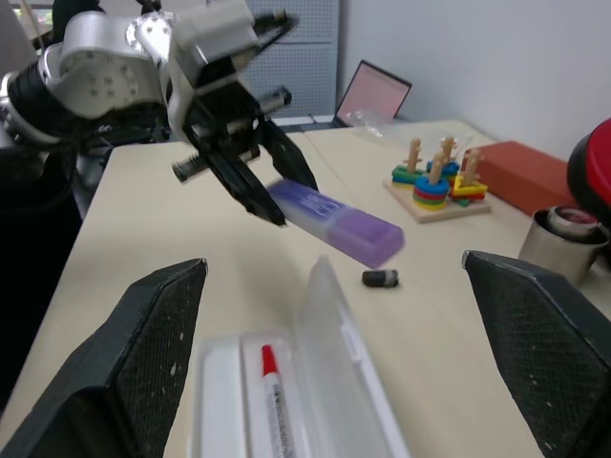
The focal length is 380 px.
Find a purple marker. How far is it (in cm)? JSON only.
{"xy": [359, 234], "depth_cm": 21.9}
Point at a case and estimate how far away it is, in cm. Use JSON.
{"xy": [361, 417], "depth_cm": 21.8}
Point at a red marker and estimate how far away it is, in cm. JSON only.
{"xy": [274, 395], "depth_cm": 29.5}
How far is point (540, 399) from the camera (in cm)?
7.0
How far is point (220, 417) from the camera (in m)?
0.285
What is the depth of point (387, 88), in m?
1.056
